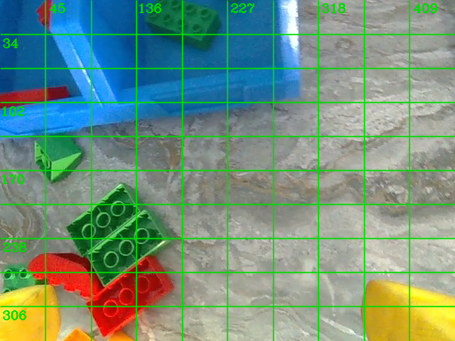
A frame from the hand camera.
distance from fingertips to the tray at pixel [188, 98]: 7.9 inches
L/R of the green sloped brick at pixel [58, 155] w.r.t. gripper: left
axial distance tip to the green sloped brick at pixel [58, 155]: 8.5 inches
